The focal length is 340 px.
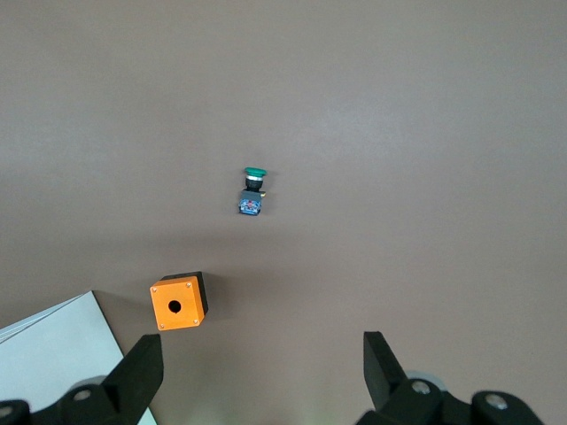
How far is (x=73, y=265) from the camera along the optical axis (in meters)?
0.63

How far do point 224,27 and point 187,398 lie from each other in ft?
2.24

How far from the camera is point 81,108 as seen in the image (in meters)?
0.59

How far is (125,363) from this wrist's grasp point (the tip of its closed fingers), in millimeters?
62

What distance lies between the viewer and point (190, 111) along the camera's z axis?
1.939 ft

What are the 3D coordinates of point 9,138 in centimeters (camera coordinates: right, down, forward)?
(-49.2, -13.4, 60.5)

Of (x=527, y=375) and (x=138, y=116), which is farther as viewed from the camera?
(x=527, y=375)

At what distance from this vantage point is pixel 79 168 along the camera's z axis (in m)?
0.61

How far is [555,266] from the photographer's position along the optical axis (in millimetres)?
609

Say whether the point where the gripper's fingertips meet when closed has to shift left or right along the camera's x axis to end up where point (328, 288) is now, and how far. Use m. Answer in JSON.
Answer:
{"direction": "right", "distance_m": 0.089}

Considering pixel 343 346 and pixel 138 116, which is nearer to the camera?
pixel 138 116

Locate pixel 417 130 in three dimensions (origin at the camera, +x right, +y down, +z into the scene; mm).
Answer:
(226, -143, 585)

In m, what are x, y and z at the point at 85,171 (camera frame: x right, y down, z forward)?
(-0.358, -0.076, 0.609)

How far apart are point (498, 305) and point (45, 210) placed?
844 millimetres

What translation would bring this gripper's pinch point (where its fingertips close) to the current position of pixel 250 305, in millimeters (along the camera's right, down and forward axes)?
(-54, 109, 469)

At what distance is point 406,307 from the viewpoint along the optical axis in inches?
24.64

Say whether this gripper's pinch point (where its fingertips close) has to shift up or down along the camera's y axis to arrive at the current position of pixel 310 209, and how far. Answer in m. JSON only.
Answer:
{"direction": "up", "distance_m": 0.068}

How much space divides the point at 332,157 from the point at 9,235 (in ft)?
1.99

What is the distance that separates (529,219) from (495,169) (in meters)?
0.11

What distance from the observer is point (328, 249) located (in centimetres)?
61.6

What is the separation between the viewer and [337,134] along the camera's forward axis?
0.59 m

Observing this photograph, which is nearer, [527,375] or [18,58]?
[18,58]

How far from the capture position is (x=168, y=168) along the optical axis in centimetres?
60.5

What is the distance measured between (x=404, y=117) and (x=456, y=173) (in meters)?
0.14

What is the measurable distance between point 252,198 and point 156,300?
0.23m
